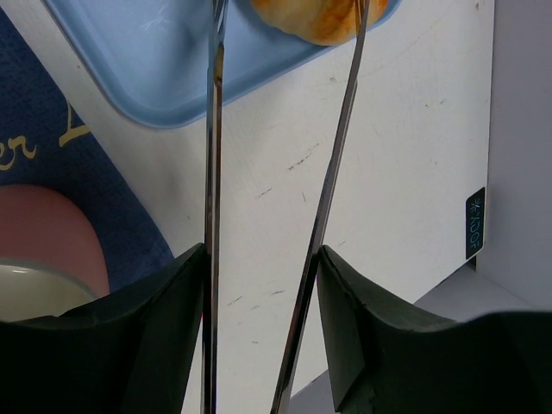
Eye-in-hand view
Q: What's the distance from my viewpoint to the surface at (329, 143)? Tell me briefly.
A: The depth of the surface at (329, 143) is 28.0 cm.
Q: quick q: the surface at (314, 99) farther from cam than the surface at (56, 255)?
A: yes
Q: Please determine whether the surface at (274, 148) is closer to the camera than the surface at (101, 134).
A: no
Q: Can you tell me whether the surface at (349, 233) or the surface at (86, 235) is closer to the camera? Use a full sentence.
A: Between the surface at (86, 235) and the surface at (349, 233), the nearer to the camera turns out to be the surface at (86, 235).
